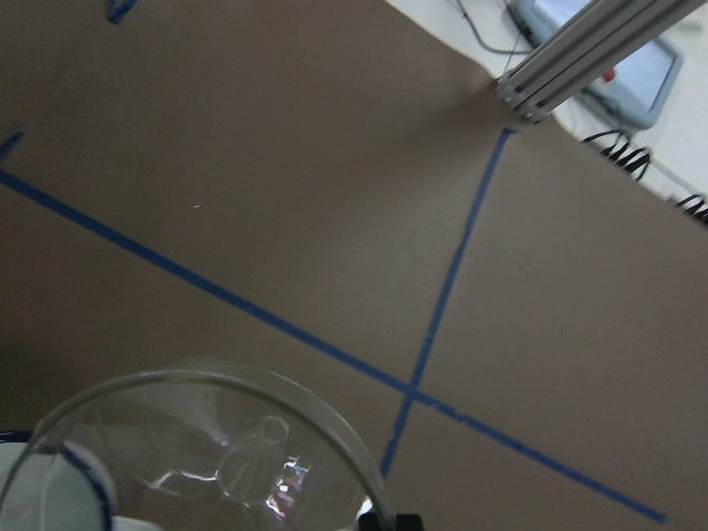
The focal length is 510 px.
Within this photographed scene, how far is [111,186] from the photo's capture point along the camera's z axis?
436 mm

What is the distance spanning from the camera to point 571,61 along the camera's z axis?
50.7cm

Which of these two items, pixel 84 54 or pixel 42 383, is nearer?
pixel 42 383

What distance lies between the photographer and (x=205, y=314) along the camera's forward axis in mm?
445

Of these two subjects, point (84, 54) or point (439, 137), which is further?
point (439, 137)

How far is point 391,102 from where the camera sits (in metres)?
0.582

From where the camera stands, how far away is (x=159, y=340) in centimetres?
42.5

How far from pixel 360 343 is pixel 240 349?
116 mm

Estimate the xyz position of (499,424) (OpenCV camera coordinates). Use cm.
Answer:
(15.4, 16.6, 54.6)

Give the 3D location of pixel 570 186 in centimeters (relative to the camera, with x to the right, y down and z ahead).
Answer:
(28.3, -10.7, 67.3)

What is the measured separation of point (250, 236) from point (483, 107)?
1.134 feet

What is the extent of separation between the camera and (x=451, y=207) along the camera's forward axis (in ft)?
1.917

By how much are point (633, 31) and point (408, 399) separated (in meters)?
0.399

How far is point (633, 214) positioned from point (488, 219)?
0.260 meters

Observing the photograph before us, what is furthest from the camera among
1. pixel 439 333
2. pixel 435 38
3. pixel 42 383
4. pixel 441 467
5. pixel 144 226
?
pixel 435 38

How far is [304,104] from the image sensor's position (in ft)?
1.753

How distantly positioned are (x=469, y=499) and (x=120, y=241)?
0.409m

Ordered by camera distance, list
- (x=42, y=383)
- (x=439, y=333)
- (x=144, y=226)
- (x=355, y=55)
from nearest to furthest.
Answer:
(x=42, y=383), (x=144, y=226), (x=439, y=333), (x=355, y=55)

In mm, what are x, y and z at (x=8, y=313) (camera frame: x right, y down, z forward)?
(-260, 35, 385)

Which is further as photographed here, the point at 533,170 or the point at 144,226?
the point at 533,170

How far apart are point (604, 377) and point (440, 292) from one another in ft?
0.808

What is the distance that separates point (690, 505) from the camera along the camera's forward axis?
25.22 inches

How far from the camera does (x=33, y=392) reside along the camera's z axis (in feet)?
1.250
